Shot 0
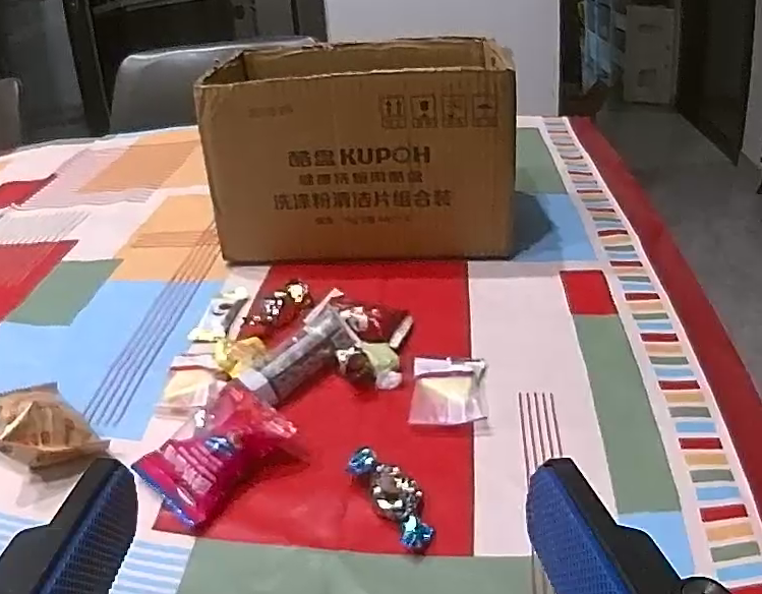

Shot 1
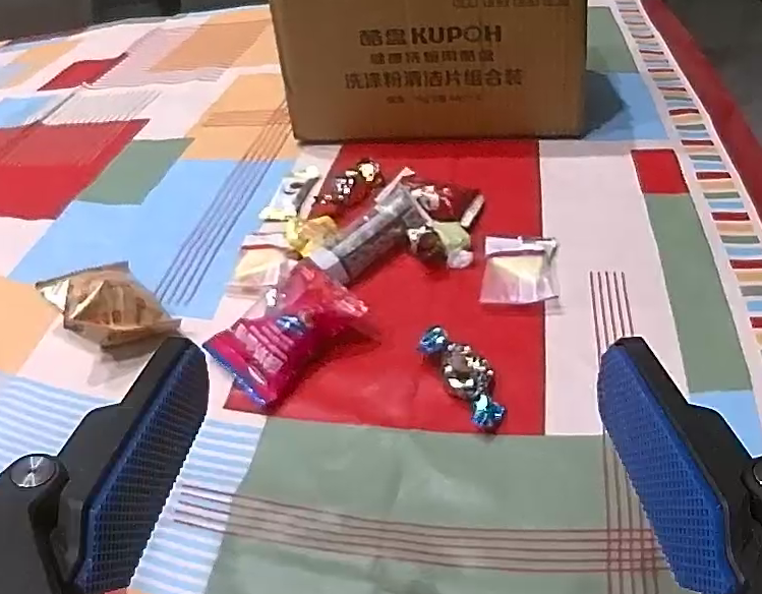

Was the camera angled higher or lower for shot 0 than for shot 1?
Higher

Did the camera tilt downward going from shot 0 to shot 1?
Yes

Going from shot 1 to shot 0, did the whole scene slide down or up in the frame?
Down

